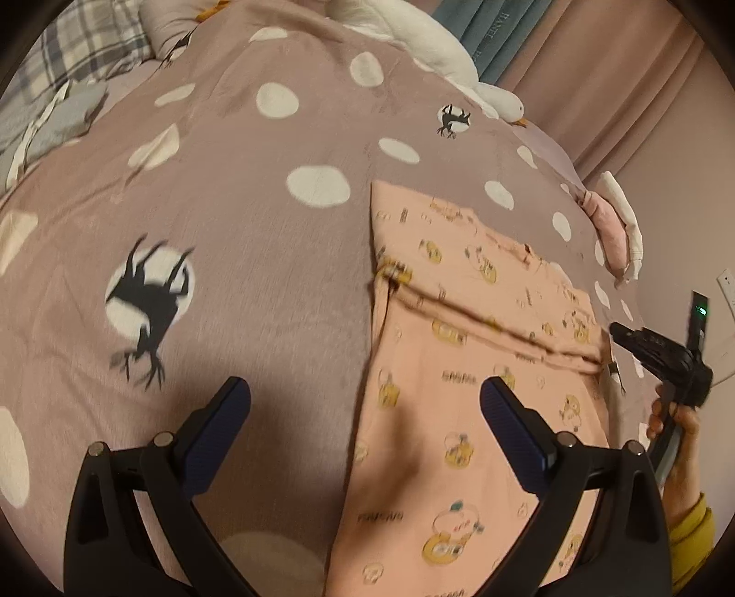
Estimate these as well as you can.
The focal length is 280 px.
### Locate the mauve bedspread and estimate the distance from the camera (centimeters). (Use "NOT_FOUND" if it's out of view.)
x=230, y=206, 20.1cm

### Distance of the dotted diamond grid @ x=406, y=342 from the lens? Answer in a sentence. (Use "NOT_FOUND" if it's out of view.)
NOT_FOUND

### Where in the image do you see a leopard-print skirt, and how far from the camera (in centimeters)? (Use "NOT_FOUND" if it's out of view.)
NOT_FOUND

